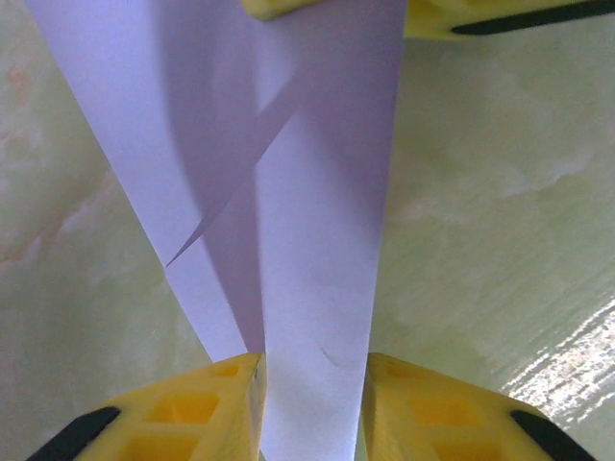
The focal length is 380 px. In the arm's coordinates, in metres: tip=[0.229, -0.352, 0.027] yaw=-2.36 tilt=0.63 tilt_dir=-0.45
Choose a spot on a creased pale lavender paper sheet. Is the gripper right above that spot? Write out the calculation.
Creased pale lavender paper sheet: at (242, 129)
Where the gripper would land: (311, 348)
Error right in the picture ≈ -0.019 m
Error up in the picture ≈ 0.056 m
Picture right, in the arm's axes = (cos(yaw), sin(yaw)) = (cos(-2.36), sin(-2.36)) = (-0.710, -0.704)
Picture up, in the arm's axes = (-sin(yaw), cos(yaw)) = (0.704, -0.710)
Move = error right × picture right + error up × picture up = -0.019 × (-0.710, -0.704) + 0.056 × (0.704, -0.710) = (0.053, -0.026) m
Target = tip + move = (0.229, -0.352) + (0.053, -0.026) = (0.282, -0.378) m
Length of the move = √(0.053² + (-0.026)²) = 0.059 m
Lined up (within 0.02 m)? 0.059 ≥ 0.02, so no
